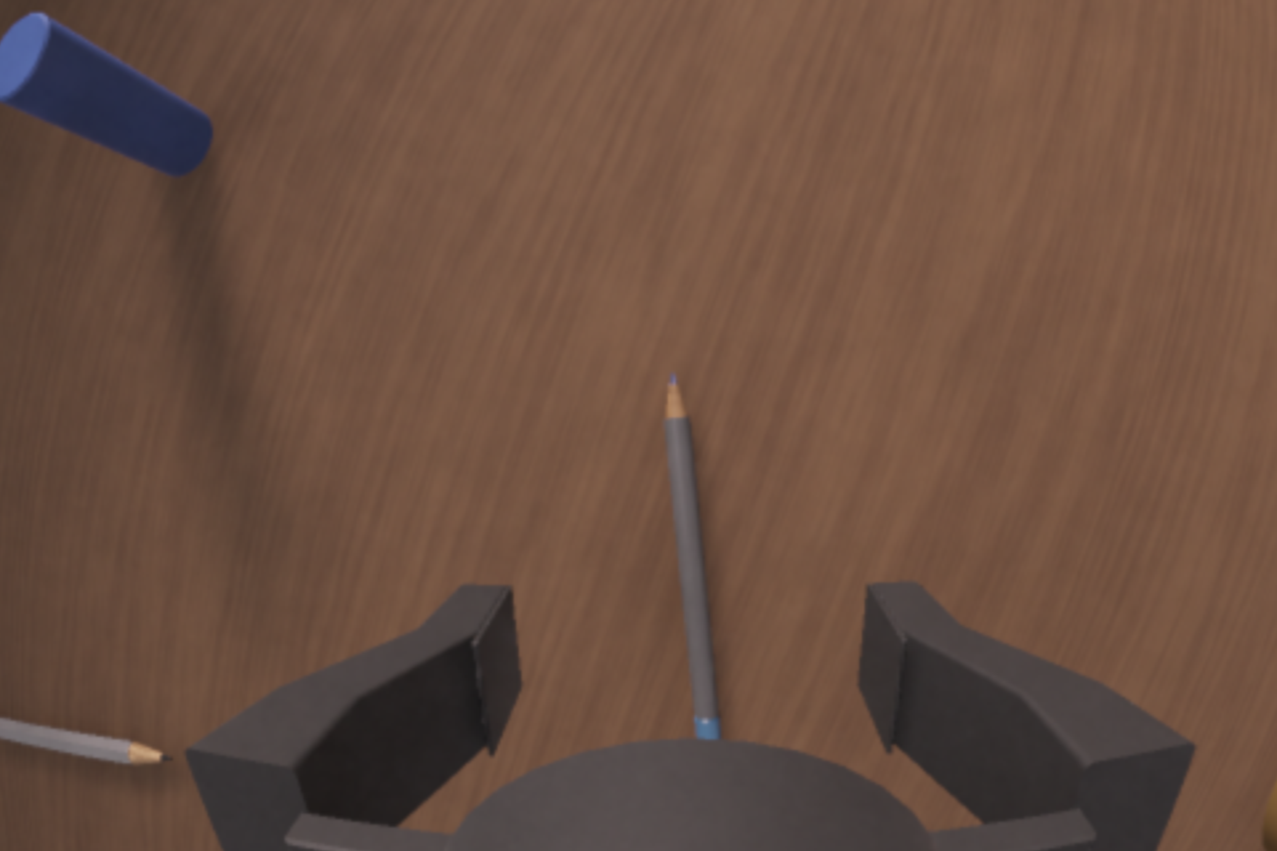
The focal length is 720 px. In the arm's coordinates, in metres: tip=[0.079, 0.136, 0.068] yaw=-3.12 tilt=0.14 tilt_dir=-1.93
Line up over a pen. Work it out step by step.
Pen: pixel (690, 565)
Spot straight below the gripper: (678, 569)
Gap right in the picture ~ 0.003 m
Gap up in the picture ~ 0.003 m
Picture right, in the arm's axes = (cos(yaw), sin(yaw)) = (cos(-3.12), sin(-3.12)) = (-1.000, -0.022)
Picture up, in the arm's axes = (-sin(yaw), cos(yaw)) = (0.022, -1.000)
Move = gap right * picture right + gap up * picture up = 0.003 * (-1.000, -0.022) + 0.003 * (0.022, -1.000) = (-0.003, -0.003) m
Goal = tip + move = (0.079, 0.136) + (-0.003, -0.003) = (0.076, 0.133) m
Length of the move = sqrt((-0.003)**2 + (-0.003)**2) = 0.004 m
Lined up to begin with (within 0.02 m)? 0.004 < 0.02, so yes
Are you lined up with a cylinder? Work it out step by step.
Cylinder: pixel (97, 97)
Spot straight below the gripper: (678, 569)
Gap right in the picture ~ -0.151 m
Gap up in the picture ~ 0.134 m
Picture right, in the arm's axes = (cos(yaw), sin(yaw)) = (cos(-3.12), sin(-3.12)) = (-1.000, -0.022)
Picture up, in the arm's axes = (-sin(yaw), cos(yaw)) = (0.022, -1.000)
Move = gap right * picture right + gap up * picture up = -0.151 * (-1.000, -0.022) + 0.134 * (0.022, -1.000) = (0.154, -0.131) m
Goal = tip + move = (0.079, 0.136) + (0.154, -0.131) = (0.233, 0.005) m
Length of the move = sqrt(0.154**2 + (-0.131)**2) = 0.202 m
Lined up (within 0.02 m)? 0.202 >= 0.02, so no
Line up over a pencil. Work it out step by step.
Pencil: pixel (65, 740)
Spot straight below the gripper: (678, 569)
Gap right in the picture ~ -0.237 m
Gap up in the picture ~ -0.071 m
Picture right, in the arm's axes = (cos(yaw), sin(yaw)) = (cos(-3.12), sin(-3.12)) = (-1.000, -0.022)
Picture up, in the arm's axes = (-sin(yaw), cos(yaw)) = (0.022, -1.000)
Move = gap right * picture right + gap up * picture up = -0.237 * (-1.000, -0.022) + (-0.071) * (0.022, -1.000) = (0.235, 0.076) m
Goal = tip + move = (0.079, 0.136) + (0.235, 0.076) = (0.314, 0.212) m
Length of the move = sqrt(0.235**2 + 0.076**2) = 0.247 m
Lined up to begin with (within 0.02 m)? 0.247 >= 0.02, so no
